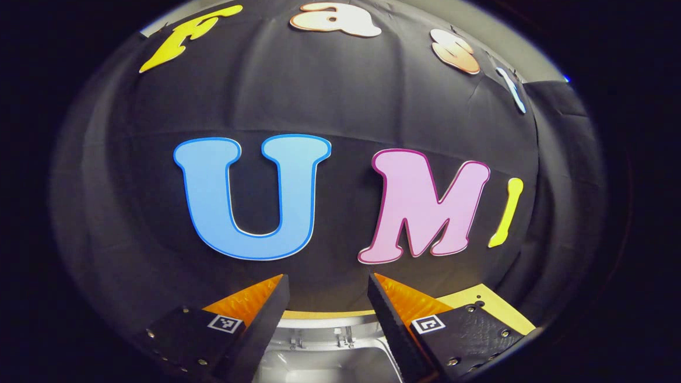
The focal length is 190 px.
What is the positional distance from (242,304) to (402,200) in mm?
386

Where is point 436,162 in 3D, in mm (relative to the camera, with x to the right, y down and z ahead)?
(230, -79, 401)

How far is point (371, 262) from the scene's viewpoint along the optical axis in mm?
441

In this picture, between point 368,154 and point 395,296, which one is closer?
point 395,296

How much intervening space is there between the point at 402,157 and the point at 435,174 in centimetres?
10.2

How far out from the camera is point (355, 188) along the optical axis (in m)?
0.393

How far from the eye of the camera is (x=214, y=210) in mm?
334

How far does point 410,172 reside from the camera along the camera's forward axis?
0.395 metres

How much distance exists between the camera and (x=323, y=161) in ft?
1.207

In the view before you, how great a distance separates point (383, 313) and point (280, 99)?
40.7 centimetres

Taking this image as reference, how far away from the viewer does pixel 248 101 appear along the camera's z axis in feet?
1.010

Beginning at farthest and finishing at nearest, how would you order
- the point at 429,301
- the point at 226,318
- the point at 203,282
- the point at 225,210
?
the point at 203,282
the point at 225,210
the point at 429,301
the point at 226,318

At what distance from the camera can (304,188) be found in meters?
0.366

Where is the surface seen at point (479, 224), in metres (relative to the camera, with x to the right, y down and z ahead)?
(0.443, 0.109, 0.461)

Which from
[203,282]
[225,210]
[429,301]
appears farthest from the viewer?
[203,282]

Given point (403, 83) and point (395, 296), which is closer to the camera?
point (395, 296)

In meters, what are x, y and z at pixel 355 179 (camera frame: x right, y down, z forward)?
(0.032, -0.028, 0.389)

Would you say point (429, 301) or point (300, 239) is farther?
point (300, 239)

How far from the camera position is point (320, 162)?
0.366 metres

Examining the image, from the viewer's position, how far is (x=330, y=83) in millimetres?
336

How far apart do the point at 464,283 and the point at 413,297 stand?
2.363ft

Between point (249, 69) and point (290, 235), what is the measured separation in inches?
17.24

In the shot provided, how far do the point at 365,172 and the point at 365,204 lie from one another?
7.9 centimetres
